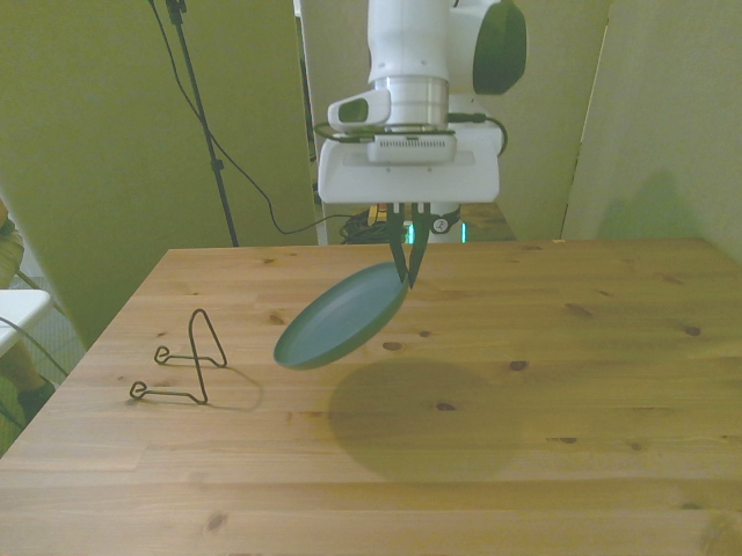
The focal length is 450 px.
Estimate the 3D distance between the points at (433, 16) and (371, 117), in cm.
10.9
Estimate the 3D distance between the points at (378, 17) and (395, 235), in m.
0.220
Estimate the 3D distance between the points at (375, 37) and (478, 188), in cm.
18.7
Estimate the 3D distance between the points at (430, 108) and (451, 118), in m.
0.045
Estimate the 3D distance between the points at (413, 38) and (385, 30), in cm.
2.9
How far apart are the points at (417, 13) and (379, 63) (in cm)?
5.7
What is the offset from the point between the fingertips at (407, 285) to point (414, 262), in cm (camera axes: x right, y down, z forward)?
0.7, -2.7, -1.8
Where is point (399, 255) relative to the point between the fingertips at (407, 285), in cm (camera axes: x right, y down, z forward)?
-1.1, -3.5, -1.9
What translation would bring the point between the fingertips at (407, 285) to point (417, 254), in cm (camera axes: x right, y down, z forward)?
1.0, -3.6, -2.0
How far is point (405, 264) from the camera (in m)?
0.518
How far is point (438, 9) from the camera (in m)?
0.436
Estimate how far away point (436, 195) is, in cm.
49.3
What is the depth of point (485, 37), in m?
0.494
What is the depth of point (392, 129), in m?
0.459
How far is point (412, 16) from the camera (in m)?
0.430
